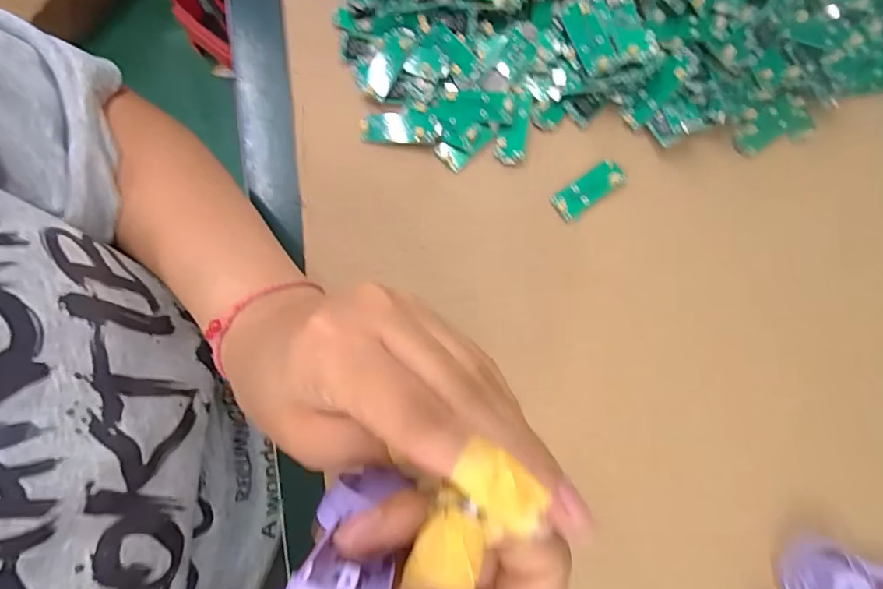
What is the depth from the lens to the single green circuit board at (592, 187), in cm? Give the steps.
Edges: (557, 214), (619, 166)
Actual size parallel to the image plane: about 4.9 cm
Size in the image = sqrt((619 - 557)^2 + (214 - 166)^2) = 78 px
Focal length: about 460 px
Distance = focal length * actual size / size in the image = 460 * 4.9 / 78 = 28.9 cm
